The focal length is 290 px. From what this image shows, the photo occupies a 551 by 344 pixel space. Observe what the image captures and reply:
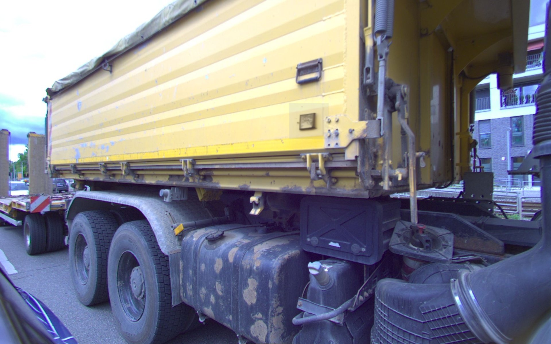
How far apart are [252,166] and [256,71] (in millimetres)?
473

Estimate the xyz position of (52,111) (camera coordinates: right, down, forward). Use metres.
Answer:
(-3.02, -0.80, 3.95)

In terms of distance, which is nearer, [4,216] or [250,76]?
[250,76]

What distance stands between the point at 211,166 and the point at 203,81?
465 millimetres

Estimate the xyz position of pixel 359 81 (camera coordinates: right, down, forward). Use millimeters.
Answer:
(417, -410, 1350)

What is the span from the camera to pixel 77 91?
3.19m

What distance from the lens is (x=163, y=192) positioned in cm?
280

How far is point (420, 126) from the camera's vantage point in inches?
48.1

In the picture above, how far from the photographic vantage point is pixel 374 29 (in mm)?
1036

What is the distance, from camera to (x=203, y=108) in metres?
1.88

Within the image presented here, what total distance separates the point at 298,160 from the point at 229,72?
1.93 ft

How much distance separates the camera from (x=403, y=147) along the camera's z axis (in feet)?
4.10

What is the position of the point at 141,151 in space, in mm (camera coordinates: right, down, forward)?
(-998, -144, 2198)

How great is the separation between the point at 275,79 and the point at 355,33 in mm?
460

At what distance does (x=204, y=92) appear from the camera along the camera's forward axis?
5.26ft

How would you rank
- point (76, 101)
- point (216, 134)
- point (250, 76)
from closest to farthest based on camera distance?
1. point (250, 76)
2. point (216, 134)
3. point (76, 101)

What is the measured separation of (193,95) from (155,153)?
620 millimetres

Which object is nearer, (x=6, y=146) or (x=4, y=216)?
(x=4, y=216)

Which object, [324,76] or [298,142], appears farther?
[298,142]

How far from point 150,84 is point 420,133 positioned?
164cm

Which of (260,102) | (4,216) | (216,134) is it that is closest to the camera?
(260,102)

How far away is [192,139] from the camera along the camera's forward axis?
6.29 feet

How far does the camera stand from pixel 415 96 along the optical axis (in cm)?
120
